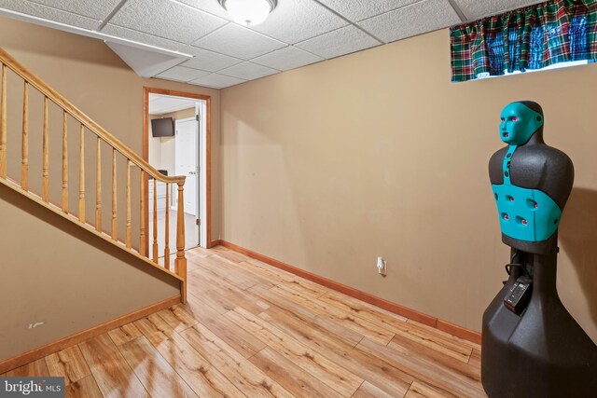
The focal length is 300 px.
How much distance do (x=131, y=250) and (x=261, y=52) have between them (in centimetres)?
206

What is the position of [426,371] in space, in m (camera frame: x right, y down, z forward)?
(0.84, 1.13, 1.97)

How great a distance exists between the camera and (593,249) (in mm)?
1788

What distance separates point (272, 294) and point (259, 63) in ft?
7.76

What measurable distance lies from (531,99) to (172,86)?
3.66 meters

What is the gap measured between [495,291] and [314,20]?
2.31 metres

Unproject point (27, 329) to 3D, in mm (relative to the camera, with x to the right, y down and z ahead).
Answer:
(-1804, 869, 2004)

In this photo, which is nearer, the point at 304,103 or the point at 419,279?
the point at 419,279

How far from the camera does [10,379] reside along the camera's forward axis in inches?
72.2

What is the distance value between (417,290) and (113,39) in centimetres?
329

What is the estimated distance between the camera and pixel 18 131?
8.61ft

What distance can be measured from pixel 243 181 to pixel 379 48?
231 centimetres

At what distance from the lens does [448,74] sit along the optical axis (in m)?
2.25

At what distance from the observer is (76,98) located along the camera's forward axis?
9.67ft

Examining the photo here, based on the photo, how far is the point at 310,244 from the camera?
3.34 meters

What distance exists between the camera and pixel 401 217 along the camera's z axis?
2588 millimetres

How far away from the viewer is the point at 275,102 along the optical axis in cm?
354

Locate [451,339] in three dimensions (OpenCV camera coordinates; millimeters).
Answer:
(1162, 1073, 2293)

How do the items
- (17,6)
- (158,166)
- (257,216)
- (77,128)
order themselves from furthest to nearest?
(158,166) → (257,216) → (77,128) → (17,6)

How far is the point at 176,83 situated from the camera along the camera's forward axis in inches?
150

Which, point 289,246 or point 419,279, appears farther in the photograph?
point 289,246

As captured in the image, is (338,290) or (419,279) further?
(338,290)

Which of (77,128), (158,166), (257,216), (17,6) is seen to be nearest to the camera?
(17,6)
